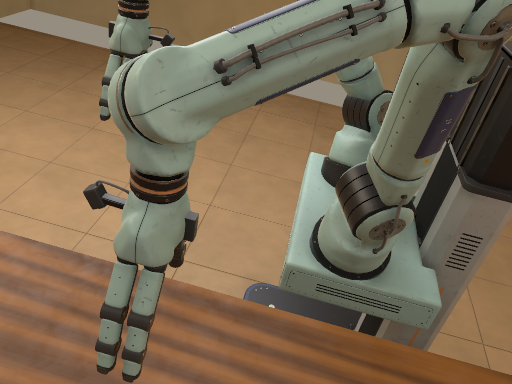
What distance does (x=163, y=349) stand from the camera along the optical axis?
0.735 m

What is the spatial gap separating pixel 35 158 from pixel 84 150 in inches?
10.40

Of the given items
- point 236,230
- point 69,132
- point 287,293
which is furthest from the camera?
point 69,132

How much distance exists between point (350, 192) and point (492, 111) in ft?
1.060

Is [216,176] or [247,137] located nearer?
[216,176]

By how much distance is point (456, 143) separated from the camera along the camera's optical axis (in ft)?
3.299

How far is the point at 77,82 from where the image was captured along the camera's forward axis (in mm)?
3339

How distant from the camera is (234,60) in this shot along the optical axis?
385mm

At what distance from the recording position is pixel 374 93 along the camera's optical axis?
1.126m

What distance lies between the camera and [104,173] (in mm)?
2455

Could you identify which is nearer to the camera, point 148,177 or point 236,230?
point 148,177

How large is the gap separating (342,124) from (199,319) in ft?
9.789

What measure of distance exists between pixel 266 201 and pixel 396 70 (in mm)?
2378

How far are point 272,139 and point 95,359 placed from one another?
2.549m

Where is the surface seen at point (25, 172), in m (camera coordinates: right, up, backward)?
(-1.193, 0.101, -2.337)

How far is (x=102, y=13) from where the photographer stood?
443.7cm

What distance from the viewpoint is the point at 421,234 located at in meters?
1.061

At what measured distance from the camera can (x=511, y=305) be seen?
7.089 ft

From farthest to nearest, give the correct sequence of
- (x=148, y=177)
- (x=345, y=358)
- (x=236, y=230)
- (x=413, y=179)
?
(x=236, y=230)
(x=345, y=358)
(x=413, y=179)
(x=148, y=177)

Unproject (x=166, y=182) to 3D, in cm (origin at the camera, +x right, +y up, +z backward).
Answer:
(-8.8, 0.9, -44.3)

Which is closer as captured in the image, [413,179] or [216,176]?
[413,179]

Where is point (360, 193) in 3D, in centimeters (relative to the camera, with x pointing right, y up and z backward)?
(18.2, -0.3, -78.5)

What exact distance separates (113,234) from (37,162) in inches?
28.43
